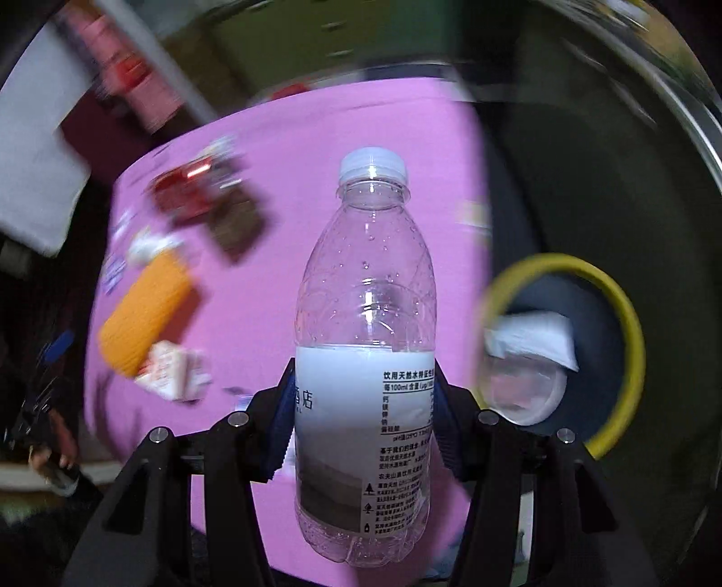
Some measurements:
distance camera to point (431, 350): 9.5 cm
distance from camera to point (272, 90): 143.2 cm
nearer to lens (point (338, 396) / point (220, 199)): Point (338, 396)
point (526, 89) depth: 61.4 cm
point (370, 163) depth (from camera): 10.9 cm
